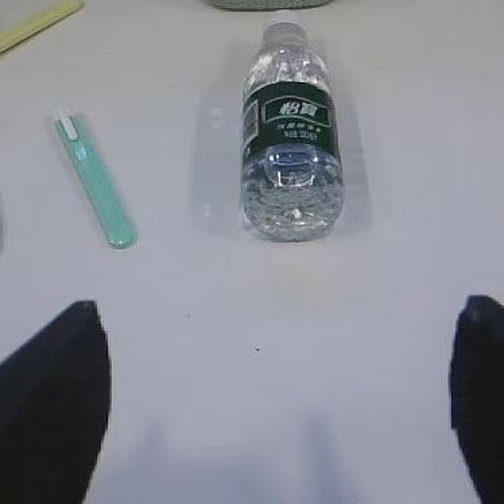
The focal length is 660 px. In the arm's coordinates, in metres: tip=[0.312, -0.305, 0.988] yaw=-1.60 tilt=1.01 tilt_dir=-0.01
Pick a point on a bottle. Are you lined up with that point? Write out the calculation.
Bottle: pixel (290, 130)
Where the gripper would land if lowered straight down: (286, 501)
Gap right in the image ≈ 0.008 m
Gap up in the image ≈ 0.187 m
Image right, in the arm's axes = (cos(yaw), sin(yaw)) = (cos(-1.60), sin(-1.60)) = (-0.029, -1.000)
Image up, in the arm's axes = (-sin(yaw), cos(yaw)) = (1.000, -0.029)
Move = gap right · image right + gap up · image up = 0.008 · (-0.029, -1.000) + 0.187 · (1.000, -0.029) = (0.187, -0.013) m
New position = tip + move = (0.312, -0.305) + (0.187, -0.013) = (0.499, -0.318) m
Distance to move = √(0.187² + (-0.013)²) = 0.187 m
Lined up (within 0.02 m)? 0.187 ≥ 0.02, so no
